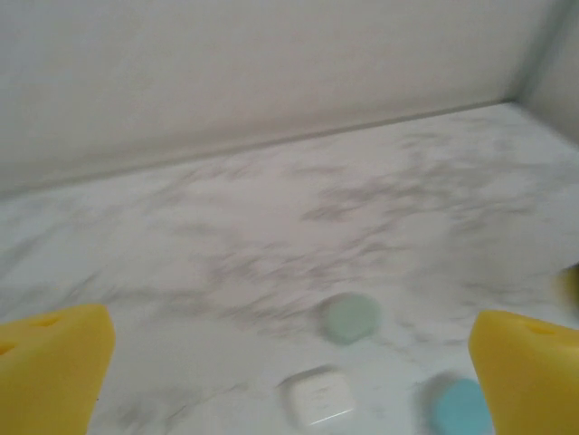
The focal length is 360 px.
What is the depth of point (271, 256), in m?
0.44
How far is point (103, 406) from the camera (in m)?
0.31
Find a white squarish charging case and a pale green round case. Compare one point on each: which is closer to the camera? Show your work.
White squarish charging case: pixel (317, 396), depth ≈ 32.4 cm
Pale green round case: pixel (351, 317), depth ≈ 37.8 cm
Depths: 32.4 < 37.8
Closer to the camera: white squarish charging case
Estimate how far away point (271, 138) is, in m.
0.62
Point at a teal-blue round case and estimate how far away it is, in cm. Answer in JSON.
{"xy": [460, 408], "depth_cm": 30.8}
